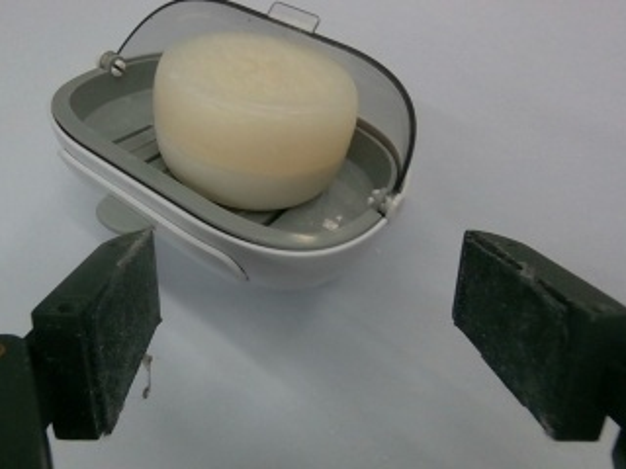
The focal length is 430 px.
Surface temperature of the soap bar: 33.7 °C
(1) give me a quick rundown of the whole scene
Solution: An open grey and white soap dish holding a thick cream bar of soap sits on a plain pale surface. Its see-through lid is tipped up behind the soap. Two worn black gripper fingers come in from the lower left and right, and they aren't holding anything.
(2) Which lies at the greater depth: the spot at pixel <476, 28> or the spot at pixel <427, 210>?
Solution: spot at pixel <476, 28>
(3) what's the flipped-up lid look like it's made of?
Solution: It looks like clear, smoky-tinted plastic.
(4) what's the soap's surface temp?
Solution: 33.7 °C
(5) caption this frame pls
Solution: A cream-colored bar of soap sits in an open grey and white soap dish, with two dark gripper fingers in the foreground.
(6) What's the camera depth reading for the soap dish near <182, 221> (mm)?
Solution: 129
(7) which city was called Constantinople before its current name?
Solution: Istanbul was formerly called Constantinople.
